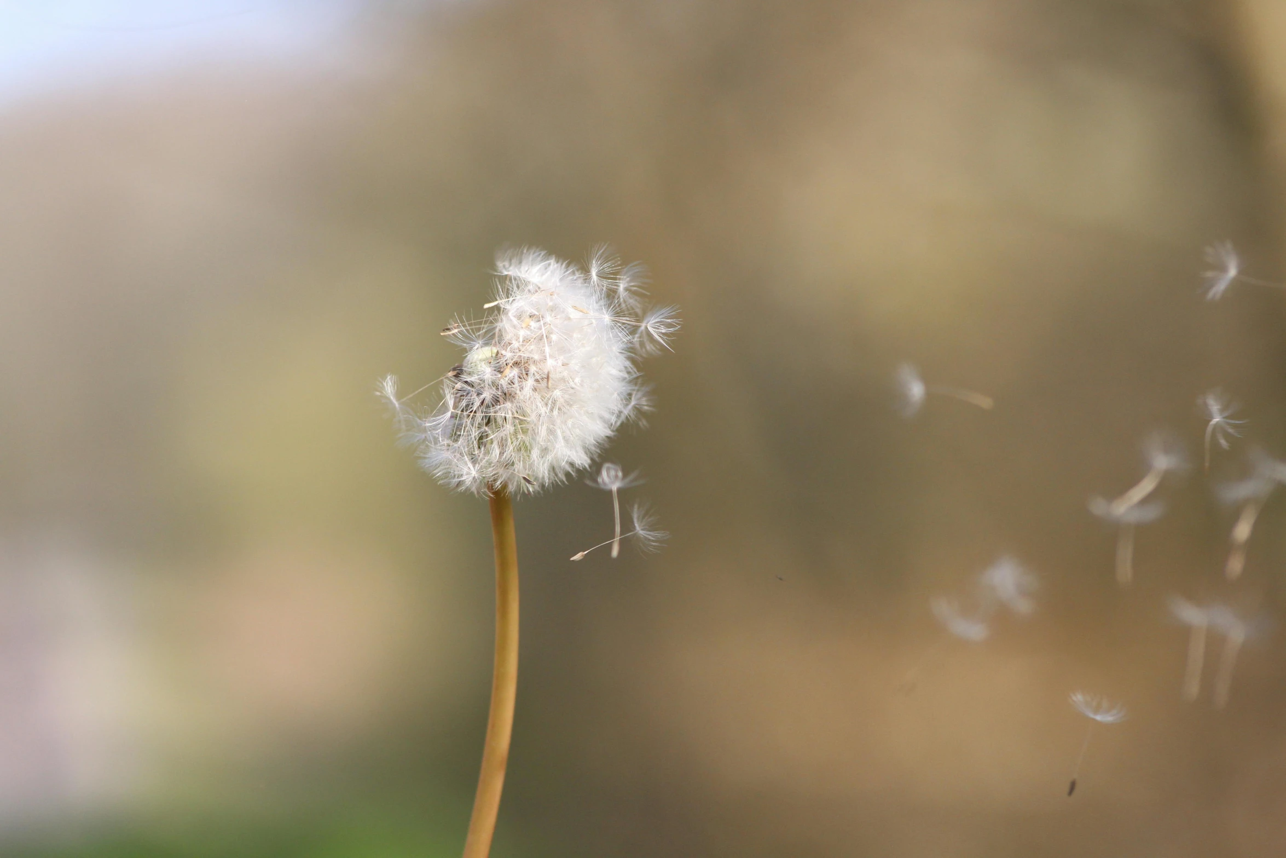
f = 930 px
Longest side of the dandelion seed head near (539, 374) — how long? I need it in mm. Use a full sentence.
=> End to end, the dandelion seed head near (539, 374) spans about 38 millimeters.
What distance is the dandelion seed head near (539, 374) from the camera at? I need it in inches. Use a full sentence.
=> The z-distance from the camera to the dandelion seed head near (539, 374) is 4.8 inches.
